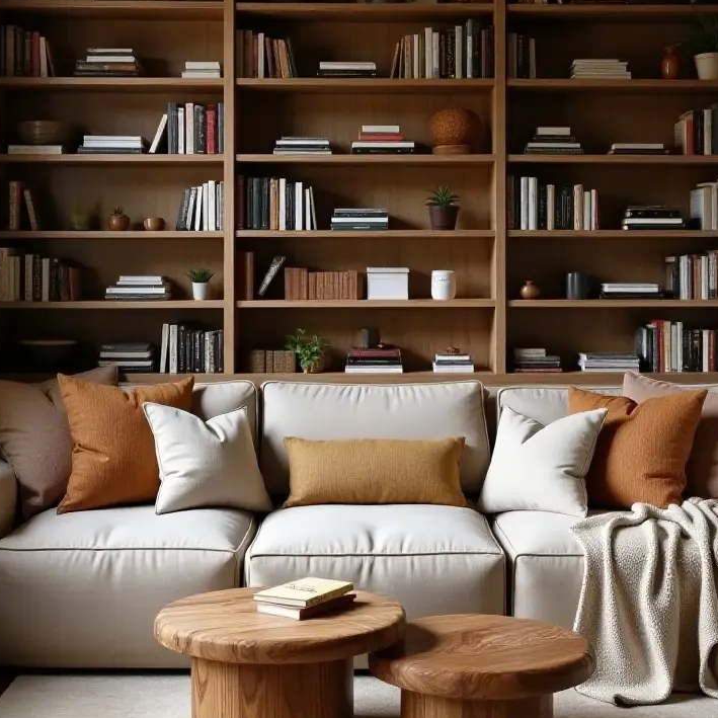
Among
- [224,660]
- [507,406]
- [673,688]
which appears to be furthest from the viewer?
[507,406]

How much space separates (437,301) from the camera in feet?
15.2

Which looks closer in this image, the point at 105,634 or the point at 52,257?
the point at 105,634

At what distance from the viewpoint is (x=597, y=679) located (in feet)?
11.0

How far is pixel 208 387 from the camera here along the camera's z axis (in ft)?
14.1

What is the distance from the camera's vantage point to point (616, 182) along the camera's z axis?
4864 millimetres

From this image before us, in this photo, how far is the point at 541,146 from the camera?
4642mm

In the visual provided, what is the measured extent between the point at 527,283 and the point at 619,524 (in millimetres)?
1498

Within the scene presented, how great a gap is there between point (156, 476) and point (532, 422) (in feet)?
4.39

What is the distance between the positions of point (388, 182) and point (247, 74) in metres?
0.75

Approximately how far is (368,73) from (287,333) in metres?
1.15

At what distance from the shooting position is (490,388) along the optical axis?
14.7 feet

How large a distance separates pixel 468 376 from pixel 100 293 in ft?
5.26

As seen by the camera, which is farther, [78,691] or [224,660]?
[78,691]

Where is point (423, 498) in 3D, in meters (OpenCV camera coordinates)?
(0.22, 0.48, 3.95)

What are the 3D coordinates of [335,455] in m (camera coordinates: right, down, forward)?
(-0.08, 0.34, 3.99)

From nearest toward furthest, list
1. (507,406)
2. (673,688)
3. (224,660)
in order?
(224,660), (673,688), (507,406)

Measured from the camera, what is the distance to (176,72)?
4.79 m

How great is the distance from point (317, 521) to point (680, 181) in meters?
2.32

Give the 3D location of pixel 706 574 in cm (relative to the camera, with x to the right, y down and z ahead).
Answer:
(102, 63, 337)

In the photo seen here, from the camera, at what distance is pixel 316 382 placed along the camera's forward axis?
4.45 metres

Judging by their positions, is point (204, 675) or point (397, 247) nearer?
point (204, 675)

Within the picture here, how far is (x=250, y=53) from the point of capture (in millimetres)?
4585
